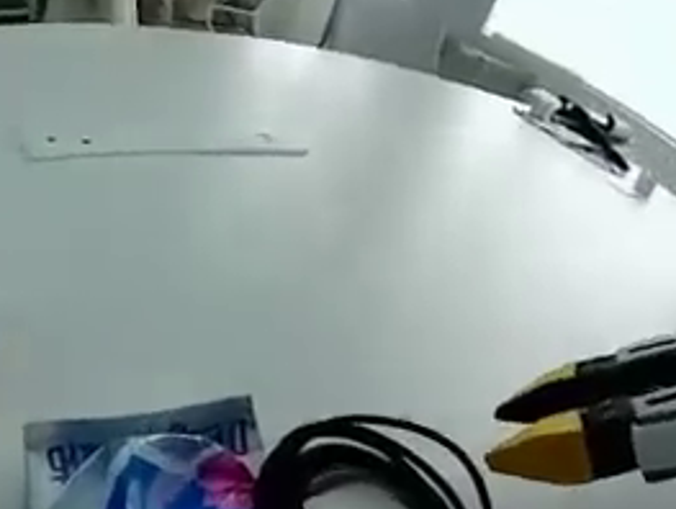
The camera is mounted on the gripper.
1. depth of the spot at pixel 196,420
Tell me briefly.
Approximately 211 mm.
2. Tell me how far it is between the spot at pixel 366,114 and the spot at pixel 196,420. Tell me briefly.
Somewhere around 661 mm.
3. Depth estimate for the spot at pixel 109,466, please. Tell me briefly.
The spot at pixel 109,466 sits about 155 mm away.
4. Looking at this photo, what's the depth of the spot at pixel 409,350? Tell me briefly.
Depth: 340 mm.
5. Would you say the spot at pixel 515,402 lies more than 200 mm from where the camera is?
yes
6. What's the camera's distance to the spot at pixel 366,114? Tell me briefly.
802 mm.
7. closest to cam between the spot at pixel 124,6 and the spot at pixel 325,332? Tell me briefly.
Going with the spot at pixel 325,332.
